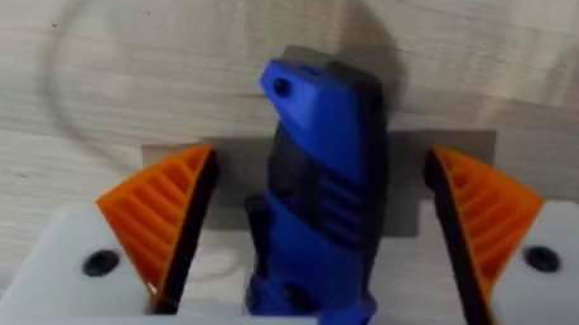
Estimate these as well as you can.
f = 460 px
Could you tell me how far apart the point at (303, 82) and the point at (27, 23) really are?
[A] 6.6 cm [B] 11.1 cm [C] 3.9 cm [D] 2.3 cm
[B] 11.1 cm
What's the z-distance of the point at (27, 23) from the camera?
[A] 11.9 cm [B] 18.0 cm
[B] 18.0 cm
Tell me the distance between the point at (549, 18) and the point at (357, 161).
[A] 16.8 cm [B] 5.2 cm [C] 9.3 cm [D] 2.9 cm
[C] 9.3 cm
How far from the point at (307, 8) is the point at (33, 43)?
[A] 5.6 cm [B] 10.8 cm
[B] 10.8 cm
